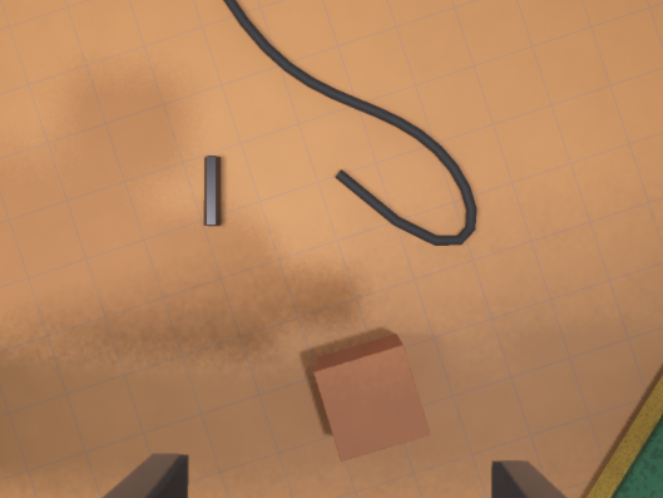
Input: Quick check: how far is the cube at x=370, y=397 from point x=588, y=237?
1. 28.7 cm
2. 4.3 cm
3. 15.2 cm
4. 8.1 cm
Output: 3
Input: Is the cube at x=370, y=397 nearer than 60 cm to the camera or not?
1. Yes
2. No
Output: 1
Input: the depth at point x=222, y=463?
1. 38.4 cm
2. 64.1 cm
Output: 1
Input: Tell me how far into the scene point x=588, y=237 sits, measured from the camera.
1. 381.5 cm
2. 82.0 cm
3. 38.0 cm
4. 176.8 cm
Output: 3
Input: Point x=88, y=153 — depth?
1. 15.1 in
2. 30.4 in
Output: 1
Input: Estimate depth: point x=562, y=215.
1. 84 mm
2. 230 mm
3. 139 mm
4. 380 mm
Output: 4
